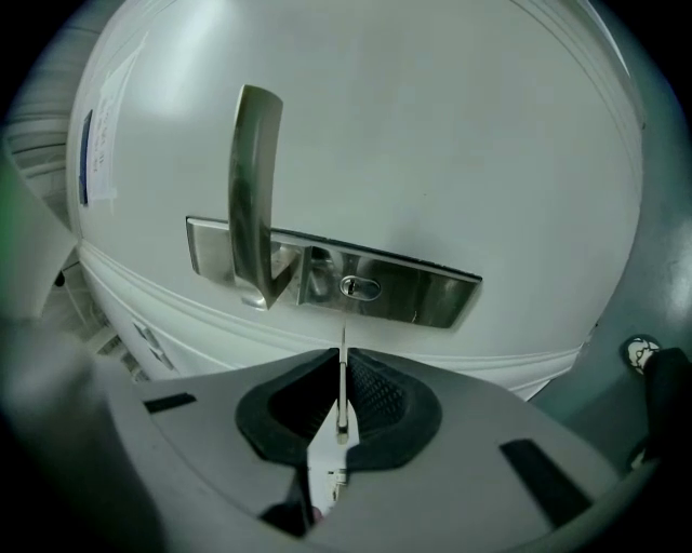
(1) Now determine: the surface at <406, 341> or the surface at <294, 266>, which is farther from the camera? Use a full sentence.
Solution: Comparing how far the surface at <406, 341> and the surface at <294, 266> are from the camera, the farther is the surface at <406, 341>.
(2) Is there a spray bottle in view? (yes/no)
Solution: No.
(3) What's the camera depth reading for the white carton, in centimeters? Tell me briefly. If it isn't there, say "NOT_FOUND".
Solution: NOT_FOUND
(4) What depth would a depth sensor at the camera report for the keyhole, in centimeters? Tell me briefly. If it isn't there, say "NOT_FOUND".
Solution: The depth of the keyhole is 15.4cm.
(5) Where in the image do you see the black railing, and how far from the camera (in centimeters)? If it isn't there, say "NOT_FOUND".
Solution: NOT_FOUND
(6) Check whether the distance from the camera to the surface at <224, 189> exceeds 20cm. (yes/no)
Solution: No.
(7) The surface at <262, 338> or the steel lock plate at <423, 294>, which one's closer? Use a full sentence. If it isn't there, say "NOT_FOUND".
Solution: For the steel lock plate at <423, 294> versus the surface at <262, 338>, closer to the camera is the steel lock plate at <423, 294>.
